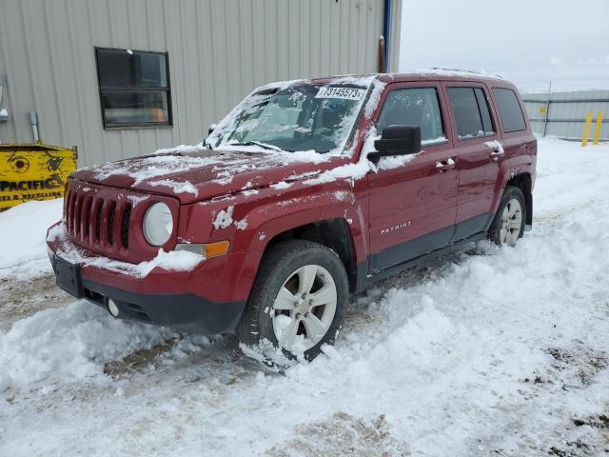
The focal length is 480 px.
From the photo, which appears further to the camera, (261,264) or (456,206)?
(456,206)

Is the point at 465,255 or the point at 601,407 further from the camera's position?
the point at 465,255

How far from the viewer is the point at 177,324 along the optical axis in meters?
2.55

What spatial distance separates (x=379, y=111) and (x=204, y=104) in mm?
5869

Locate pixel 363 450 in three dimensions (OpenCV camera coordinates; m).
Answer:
(0.28, 1.07, 2.30)

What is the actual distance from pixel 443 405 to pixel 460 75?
303 centimetres

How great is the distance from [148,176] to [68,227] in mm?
775

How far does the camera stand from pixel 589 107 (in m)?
18.6

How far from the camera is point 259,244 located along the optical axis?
104 inches

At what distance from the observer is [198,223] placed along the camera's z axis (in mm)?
2461

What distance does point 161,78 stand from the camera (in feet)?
26.6

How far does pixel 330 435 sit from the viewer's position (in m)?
2.40

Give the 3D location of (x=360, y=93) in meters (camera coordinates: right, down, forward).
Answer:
(0.41, -0.99, 3.53)

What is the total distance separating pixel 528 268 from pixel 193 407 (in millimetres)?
3446

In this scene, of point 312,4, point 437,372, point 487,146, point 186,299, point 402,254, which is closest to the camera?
point 186,299

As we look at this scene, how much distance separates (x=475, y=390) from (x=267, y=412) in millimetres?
1193

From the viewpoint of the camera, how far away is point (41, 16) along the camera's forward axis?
6758 mm

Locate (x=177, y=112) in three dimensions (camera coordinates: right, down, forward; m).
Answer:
(-2.22, -2.02, 8.35)

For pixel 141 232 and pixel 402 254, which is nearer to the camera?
pixel 141 232

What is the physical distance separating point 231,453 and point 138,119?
22.5 feet

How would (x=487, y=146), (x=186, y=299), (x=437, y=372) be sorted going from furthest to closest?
(x=487, y=146), (x=437, y=372), (x=186, y=299)

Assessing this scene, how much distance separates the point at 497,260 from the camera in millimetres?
4859

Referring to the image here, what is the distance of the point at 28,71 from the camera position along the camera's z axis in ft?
22.3
